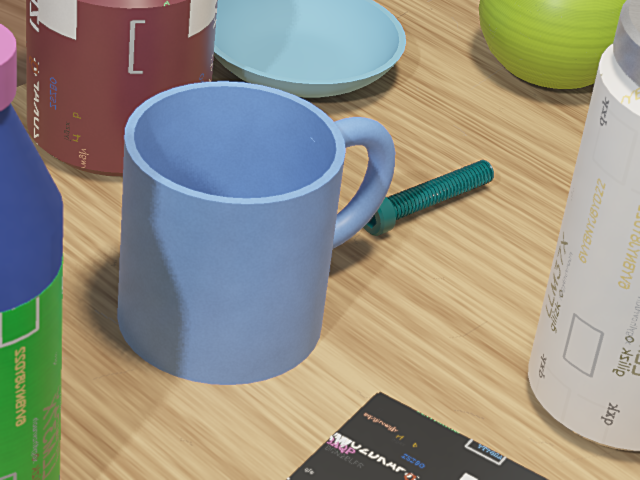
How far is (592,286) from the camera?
51.6 centimetres

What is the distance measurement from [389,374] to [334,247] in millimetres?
56

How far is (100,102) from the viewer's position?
0.62m

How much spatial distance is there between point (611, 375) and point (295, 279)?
0.349ft

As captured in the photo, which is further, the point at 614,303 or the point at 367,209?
the point at 367,209

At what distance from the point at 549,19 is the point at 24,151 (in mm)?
331

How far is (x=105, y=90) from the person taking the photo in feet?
2.02

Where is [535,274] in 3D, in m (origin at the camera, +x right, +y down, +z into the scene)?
(0.082, 0.013, 0.624)

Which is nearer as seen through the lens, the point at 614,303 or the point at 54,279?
the point at 54,279

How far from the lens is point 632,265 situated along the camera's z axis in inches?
19.76

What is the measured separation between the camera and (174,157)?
1.888ft

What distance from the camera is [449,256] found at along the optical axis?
627 millimetres

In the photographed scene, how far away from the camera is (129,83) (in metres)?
0.61

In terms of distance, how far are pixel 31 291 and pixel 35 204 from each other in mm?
24

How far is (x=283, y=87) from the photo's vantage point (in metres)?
0.68

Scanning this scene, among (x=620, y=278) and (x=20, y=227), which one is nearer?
(x=20, y=227)

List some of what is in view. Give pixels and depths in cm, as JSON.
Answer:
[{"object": "mug", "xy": [236, 255], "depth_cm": 52.3}]

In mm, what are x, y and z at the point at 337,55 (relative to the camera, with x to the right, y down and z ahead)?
(8, -82, 733)
